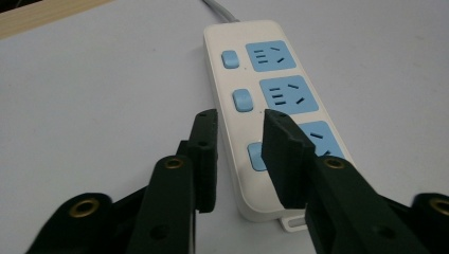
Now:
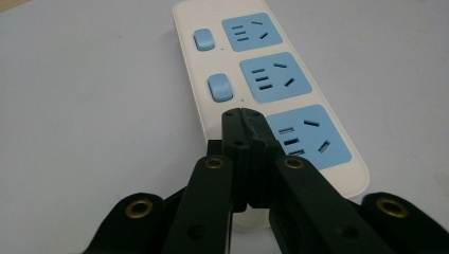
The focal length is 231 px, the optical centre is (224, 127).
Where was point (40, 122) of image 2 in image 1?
[85, 117]
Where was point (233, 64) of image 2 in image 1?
[254, 81]
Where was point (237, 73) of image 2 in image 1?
[257, 90]
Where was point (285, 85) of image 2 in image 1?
[296, 102]
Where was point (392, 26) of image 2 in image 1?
[392, 59]
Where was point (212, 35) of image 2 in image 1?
[237, 56]
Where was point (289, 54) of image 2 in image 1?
[301, 77]
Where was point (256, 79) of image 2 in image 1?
[273, 96]
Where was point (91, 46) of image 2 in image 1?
[129, 55]
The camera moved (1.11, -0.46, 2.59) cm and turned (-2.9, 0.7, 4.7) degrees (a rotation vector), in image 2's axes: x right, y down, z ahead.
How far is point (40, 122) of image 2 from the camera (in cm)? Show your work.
Same point in image 1: (85, 117)
Lens distortion: small
Without the rotation = (85, 117) rotated by (2.9, -0.7, -4.7) degrees = (80, 117)
Shift in x = 80 − 40 = 40 px
Pixels from centre = 80 − 224 = -144 px
Depth = (focal length × move right − pixels from centre × move ahead) / shift = (231 × 1.11 − (-144) × 2.59) / 40 = (256.41 − (-372.96)) / 40 = 629.37 / 40 = 15.7 cm
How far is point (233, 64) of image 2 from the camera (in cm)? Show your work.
Same point in image 1: (254, 81)
Lens distortion: small
Without the rotation = (254, 81) rotated by (2.9, -0.7, -4.7) degrees = (247, 67)
Shift in x = 247 − 233 = 14 px
Pixels from centre = 247 − 224 = 23 px
Depth = (focal length × move right − pixels from centre × move ahead) / shift = (231 × 1.11 − 23 × 2.59) / 14 = (256.41 − 59.57) / 14 = 196.84 / 14 = 14.1 cm
